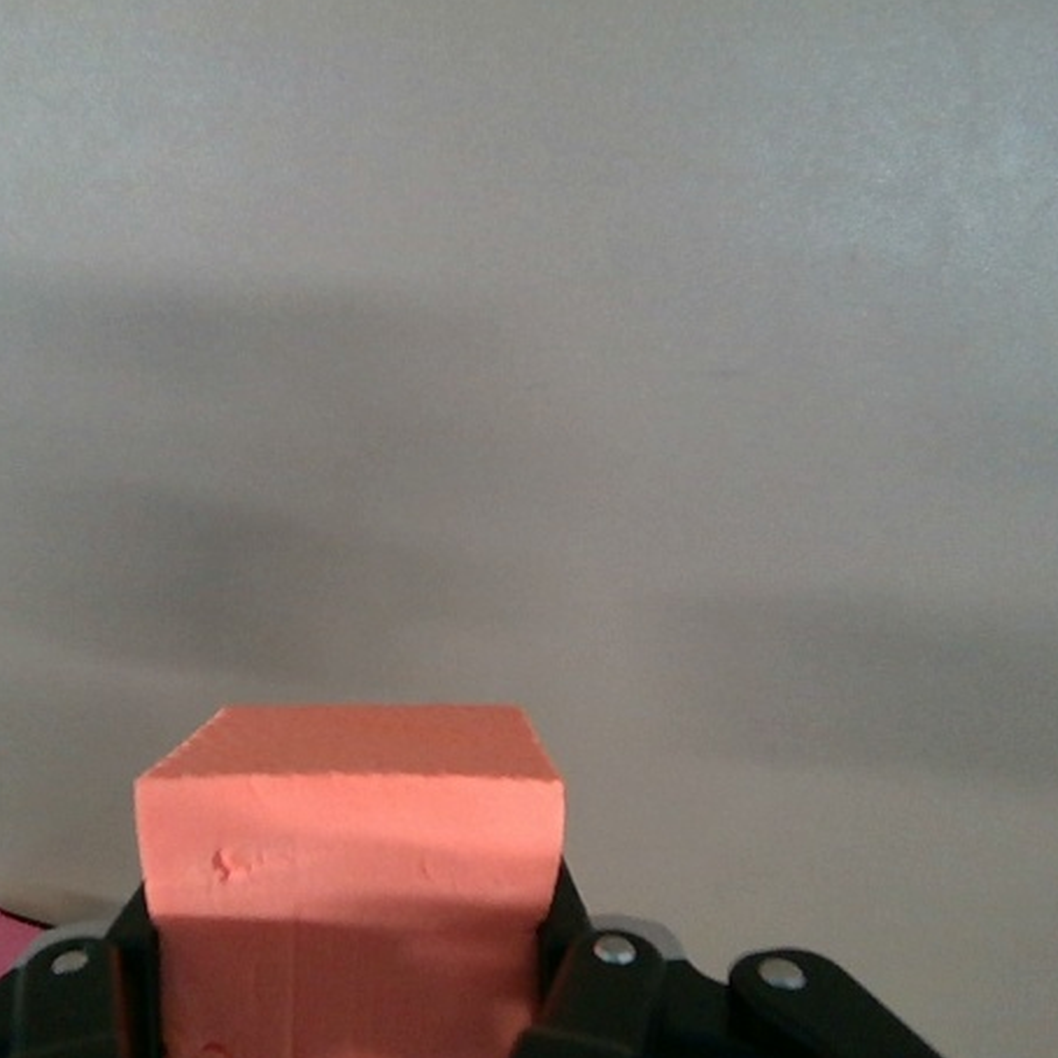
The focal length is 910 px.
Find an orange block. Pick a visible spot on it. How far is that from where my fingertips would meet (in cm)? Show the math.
Where the fingertips would meet: pixel (365, 863), depth ≈ 16.4 cm
Orange block: pixel (350, 863), depth ≈ 12.2 cm
Forward = object depth − fingertip depth = 12.2 − 16.4 = -4.2 cm
Right of the fingertips ≈ 0.1 cm
Down from the fingertips ≈ -1.5 cm
Straight-line distance = √(forward² + right² + down²) = √((-4.2)² + 0.1² + (-1.5)²) = 4.5 cm
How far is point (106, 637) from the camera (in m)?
0.398
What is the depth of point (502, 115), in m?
0.306
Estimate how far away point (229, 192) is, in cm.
33.0
